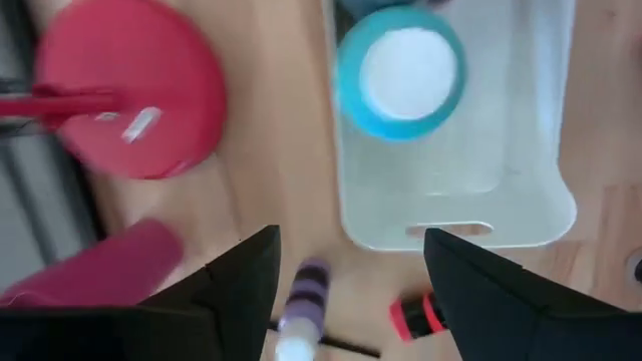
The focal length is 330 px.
<question>With y growing downward, would a filter keeping objects whose y is greater than the y of the teal bottle at (401,70) keep the purple bottle at (306,295)?</question>
<answer>Yes</answer>
<question>Suppose the teal bottle at (401,70) and the purple bottle at (306,295) traded spots. Would the teal bottle at (401,70) then be farther from the camera than the purple bottle at (306,295)?</question>
<answer>Yes</answer>
